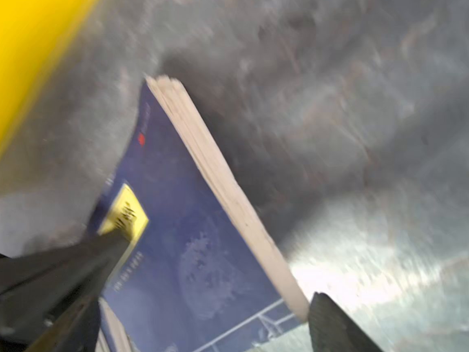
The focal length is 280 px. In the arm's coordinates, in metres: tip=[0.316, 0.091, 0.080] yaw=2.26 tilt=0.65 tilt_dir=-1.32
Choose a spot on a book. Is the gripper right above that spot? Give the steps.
Book: pixel (202, 292)
Spot straight below the gripper: (243, 259)
Gap right in the picture ≈ -0.027 m
Gap up in the picture ≈ -0.031 m
Picture right, in the arm's axes = (cos(yaw), sin(yaw)) = (cos(2.26), sin(2.26)) = (-0.636, 0.772)
Picture up, in the arm's axes = (-sin(yaw), cos(yaw)) = (-0.772, -0.636)
Move = gap right * picture right + gap up * picture up = -0.027 * (-0.636, 0.772) + (-0.031) * (-0.772, -0.636) = (0.041, -0.001) m
New position = tip + move = (0.316, 0.091) + (0.041, -0.001) = (0.357, 0.090) m
Distance to move = sqrt(0.041^2 + (-0.001)^2) = 0.041 m
Lined up (within 0.02 m)? 0.041 >= 0.02, so no
